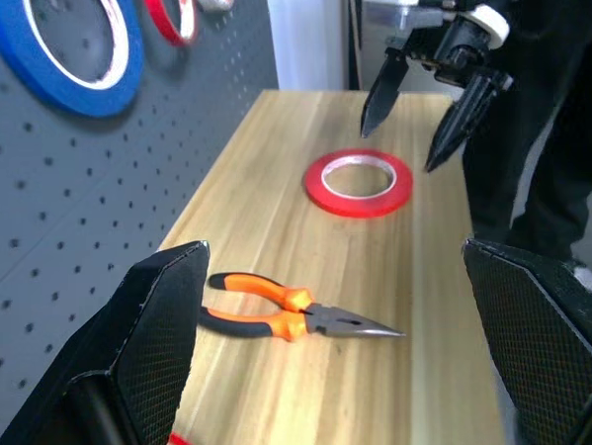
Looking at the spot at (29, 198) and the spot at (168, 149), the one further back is the spot at (168, 149).
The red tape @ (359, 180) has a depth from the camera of 42 centimetres.
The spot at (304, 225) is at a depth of 37 centimetres.
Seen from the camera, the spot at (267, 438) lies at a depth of 23 centimetres.
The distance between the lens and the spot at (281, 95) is 58 centimetres.
